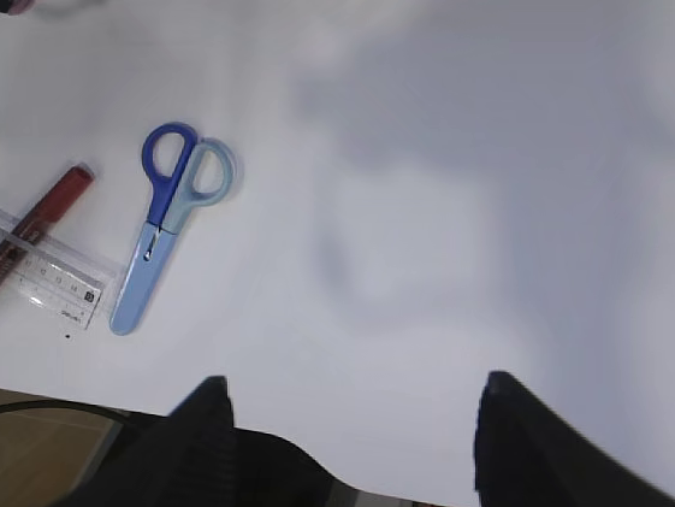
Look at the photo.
How much further along its pointing direction must the tool tip go to reach the level of the blue scissors @ (161, 223) in inches?
=> Still 8.1 in.
The blue scissors @ (161, 223) left of the gripper?
=> Yes.
